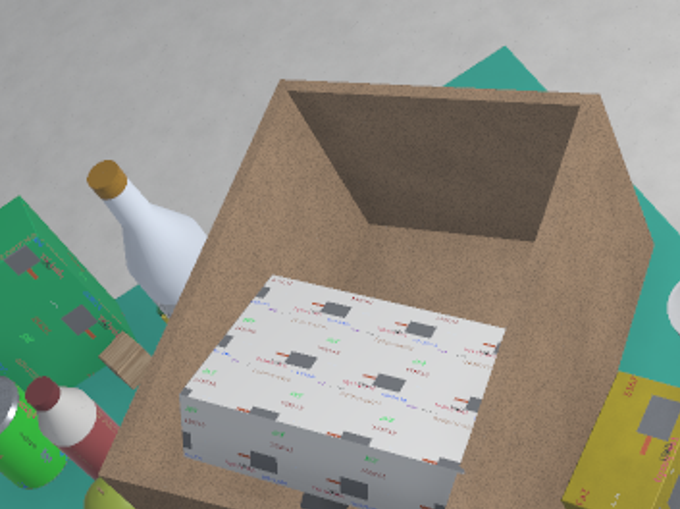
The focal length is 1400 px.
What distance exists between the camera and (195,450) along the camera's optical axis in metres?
1.082

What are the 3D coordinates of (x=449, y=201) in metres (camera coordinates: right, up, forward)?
(0.103, 0.050, 1.332)

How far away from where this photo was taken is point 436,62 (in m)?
2.422

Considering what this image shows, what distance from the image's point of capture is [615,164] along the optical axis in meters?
1.180

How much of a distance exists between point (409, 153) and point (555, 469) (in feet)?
1.056

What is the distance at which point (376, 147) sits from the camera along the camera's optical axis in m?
1.294

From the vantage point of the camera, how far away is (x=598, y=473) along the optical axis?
111.4 cm

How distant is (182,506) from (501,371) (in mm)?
271

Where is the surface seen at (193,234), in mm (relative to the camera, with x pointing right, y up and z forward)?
(-130, 18, 1242)

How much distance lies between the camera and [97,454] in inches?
52.01

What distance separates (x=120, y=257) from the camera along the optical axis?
2440mm

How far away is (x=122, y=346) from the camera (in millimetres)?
1412

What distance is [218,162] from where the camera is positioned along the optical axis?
2.480 meters

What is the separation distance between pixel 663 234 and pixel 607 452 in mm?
263

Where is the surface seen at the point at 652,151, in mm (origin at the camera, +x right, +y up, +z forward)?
(471, 157, 2156)
